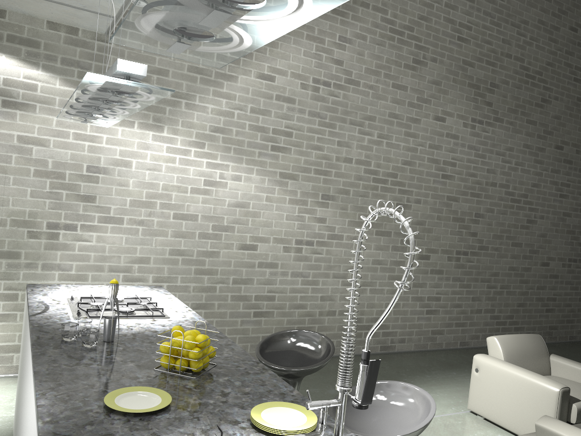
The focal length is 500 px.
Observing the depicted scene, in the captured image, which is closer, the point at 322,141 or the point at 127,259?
the point at 127,259

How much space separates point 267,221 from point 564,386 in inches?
118

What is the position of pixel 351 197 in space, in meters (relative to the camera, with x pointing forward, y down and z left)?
(5.76, -0.24, -0.70)

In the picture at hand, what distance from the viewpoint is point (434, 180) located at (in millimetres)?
6346

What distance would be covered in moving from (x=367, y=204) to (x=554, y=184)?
3.45m

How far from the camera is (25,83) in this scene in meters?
4.13

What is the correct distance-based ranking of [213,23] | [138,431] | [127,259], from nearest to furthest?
[213,23]
[138,431]
[127,259]

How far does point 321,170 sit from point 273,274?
1254mm

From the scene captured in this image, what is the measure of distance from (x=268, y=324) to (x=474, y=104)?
12.8 feet

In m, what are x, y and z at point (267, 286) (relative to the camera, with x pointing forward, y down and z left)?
(5.33, 0.73, 0.24)

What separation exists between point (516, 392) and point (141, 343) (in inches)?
126

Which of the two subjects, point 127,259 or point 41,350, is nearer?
point 41,350

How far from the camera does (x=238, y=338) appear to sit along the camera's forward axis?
5.21 m

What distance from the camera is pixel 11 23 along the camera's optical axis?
13.3 feet

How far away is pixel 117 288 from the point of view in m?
2.30

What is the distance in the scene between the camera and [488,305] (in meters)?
7.00

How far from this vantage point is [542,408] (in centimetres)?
389

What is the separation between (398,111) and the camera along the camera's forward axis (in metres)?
5.99

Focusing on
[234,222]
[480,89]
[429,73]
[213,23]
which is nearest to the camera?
[213,23]

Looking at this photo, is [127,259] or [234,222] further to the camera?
[234,222]

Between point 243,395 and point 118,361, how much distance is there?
577 millimetres

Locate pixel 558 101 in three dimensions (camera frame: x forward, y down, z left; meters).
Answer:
(7.39, -1.70, -3.94)

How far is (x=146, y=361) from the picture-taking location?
6.82ft
